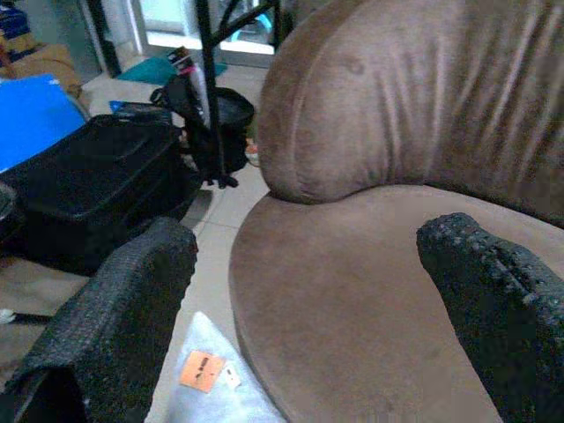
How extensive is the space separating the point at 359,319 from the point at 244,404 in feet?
0.56

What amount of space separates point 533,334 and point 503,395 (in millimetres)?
18

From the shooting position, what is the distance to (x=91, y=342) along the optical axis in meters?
0.06

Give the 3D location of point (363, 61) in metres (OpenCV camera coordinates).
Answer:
(0.128, -0.231, 0.564)

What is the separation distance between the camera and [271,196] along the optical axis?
0.68 metres

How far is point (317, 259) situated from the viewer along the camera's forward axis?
532mm

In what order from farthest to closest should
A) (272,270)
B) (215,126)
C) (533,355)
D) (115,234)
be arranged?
(215,126) → (115,234) → (272,270) → (533,355)

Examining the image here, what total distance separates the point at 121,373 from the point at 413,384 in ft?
1.34

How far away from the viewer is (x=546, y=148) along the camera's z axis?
0.59m

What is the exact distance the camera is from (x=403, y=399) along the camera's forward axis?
0.39 m

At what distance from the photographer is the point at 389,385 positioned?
395 millimetres

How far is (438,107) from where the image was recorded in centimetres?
62.6

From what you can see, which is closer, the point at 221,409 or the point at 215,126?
the point at 221,409

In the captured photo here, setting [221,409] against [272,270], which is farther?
[272,270]

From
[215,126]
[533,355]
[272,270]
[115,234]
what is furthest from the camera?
[215,126]

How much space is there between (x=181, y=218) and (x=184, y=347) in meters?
0.65

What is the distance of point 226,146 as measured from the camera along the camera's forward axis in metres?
1.29

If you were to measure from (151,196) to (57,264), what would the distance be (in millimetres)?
326

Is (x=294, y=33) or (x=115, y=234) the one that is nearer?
(x=294, y=33)

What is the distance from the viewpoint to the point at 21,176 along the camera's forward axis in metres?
0.98

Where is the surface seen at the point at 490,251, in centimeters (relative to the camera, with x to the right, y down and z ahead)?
(4.5, 1.0, 7.6)

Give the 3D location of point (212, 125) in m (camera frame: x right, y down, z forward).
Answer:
(-0.226, -0.264, 1.158)

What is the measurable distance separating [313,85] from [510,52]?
32.9 centimetres
